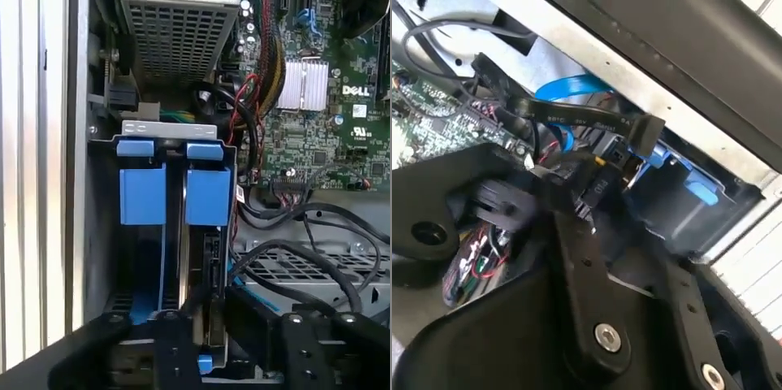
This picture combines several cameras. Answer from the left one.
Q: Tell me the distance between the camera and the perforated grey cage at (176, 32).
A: About 16.7 cm.
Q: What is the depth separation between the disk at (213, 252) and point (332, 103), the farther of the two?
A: About 13.5 cm.
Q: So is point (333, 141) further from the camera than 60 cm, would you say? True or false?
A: False.
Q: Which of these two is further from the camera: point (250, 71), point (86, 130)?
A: Point (250, 71).
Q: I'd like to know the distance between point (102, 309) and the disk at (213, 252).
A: About 10.1 cm.
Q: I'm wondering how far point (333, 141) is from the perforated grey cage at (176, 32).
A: About 19.1 cm.
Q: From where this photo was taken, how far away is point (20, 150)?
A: About 29.1 cm.
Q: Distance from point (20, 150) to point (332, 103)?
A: About 28.7 cm.
